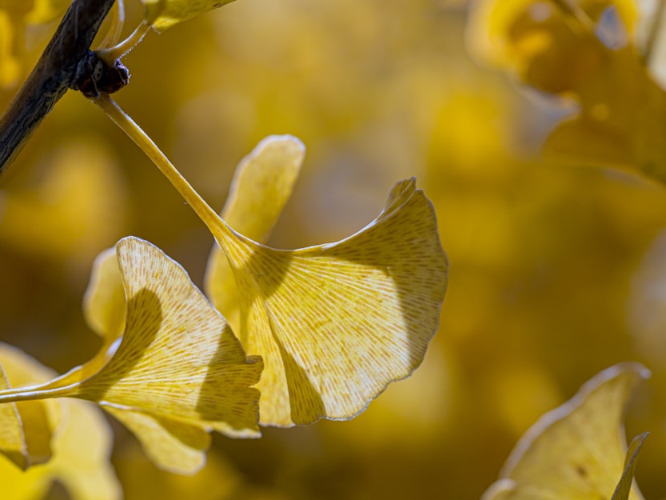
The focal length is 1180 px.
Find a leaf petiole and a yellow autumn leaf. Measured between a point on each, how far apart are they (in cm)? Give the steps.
Leaf petiole: pixel (163, 165), depth ≈ 21.3 cm
Yellow autumn leaf: pixel (329, 299), depth ≈ 22.5 cm
Offset in the image plane ≈ 3.9 cm
Depth offset = 22.5 − 21.3 = 1.2 cm
Distance = √(offset in the image plane² + depth offset²) = √(3.9² + 1.2²) = 4.1 cm
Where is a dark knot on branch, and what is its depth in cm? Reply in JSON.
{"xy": [99, 76], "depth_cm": 21.1}
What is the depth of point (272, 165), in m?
0.253
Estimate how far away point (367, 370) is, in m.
0.218
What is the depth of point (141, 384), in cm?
23.2
